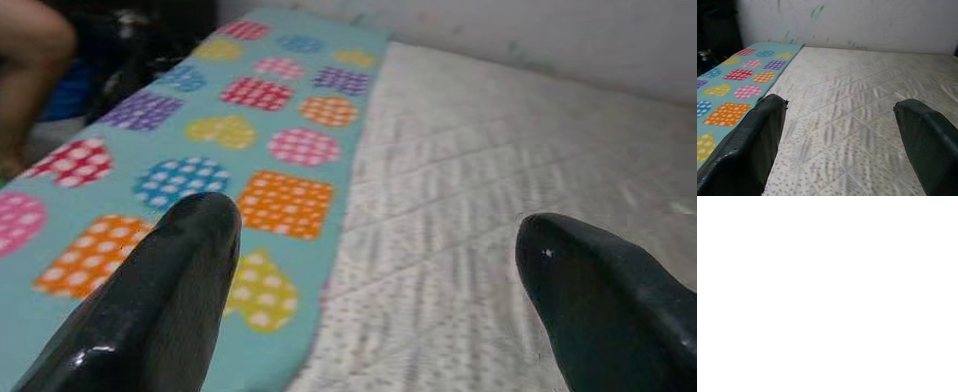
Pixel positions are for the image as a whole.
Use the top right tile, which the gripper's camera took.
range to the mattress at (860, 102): 779 millimetres.
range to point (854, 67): 1103 millimetres.
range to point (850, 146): 566 millimetres.
